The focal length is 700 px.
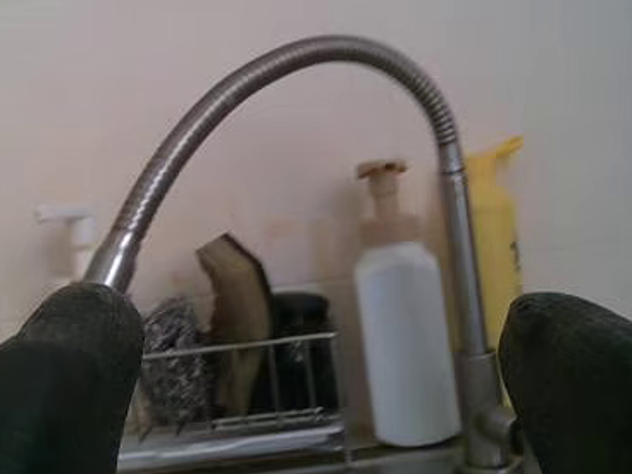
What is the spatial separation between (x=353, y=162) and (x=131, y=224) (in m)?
0.265

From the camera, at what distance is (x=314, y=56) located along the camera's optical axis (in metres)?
0.388

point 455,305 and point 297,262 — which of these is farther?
point 297,262

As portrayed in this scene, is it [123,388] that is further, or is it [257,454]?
[257,454]

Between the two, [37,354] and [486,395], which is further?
[486,395]

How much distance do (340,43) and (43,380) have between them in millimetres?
349

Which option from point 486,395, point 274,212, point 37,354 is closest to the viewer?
point 37,354

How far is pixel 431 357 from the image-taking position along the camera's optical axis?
49.2 centimetres

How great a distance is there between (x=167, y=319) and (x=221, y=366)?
50 millimetres

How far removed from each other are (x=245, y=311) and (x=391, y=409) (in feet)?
0.411

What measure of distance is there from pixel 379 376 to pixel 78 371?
17.05 inches

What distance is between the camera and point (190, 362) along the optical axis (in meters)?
0.491

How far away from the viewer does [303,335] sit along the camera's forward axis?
19.69 inches

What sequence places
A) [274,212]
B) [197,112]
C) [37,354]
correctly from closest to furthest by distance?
1. [37,354]
2. [197,112]
3. [274,212]

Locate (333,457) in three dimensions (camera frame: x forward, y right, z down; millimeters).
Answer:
(498, 12, 156)

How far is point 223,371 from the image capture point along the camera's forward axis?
0.493 m

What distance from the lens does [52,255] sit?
54.7 cm

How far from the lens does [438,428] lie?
0.497 m

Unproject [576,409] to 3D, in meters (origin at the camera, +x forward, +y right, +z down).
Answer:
(0.083, 0.030, 0.020)

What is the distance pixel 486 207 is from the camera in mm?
513

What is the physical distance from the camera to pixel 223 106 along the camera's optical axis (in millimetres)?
356

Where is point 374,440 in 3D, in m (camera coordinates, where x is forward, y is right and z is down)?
(0.517, 0.042, 0.149)

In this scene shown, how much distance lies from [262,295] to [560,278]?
9.61 inches
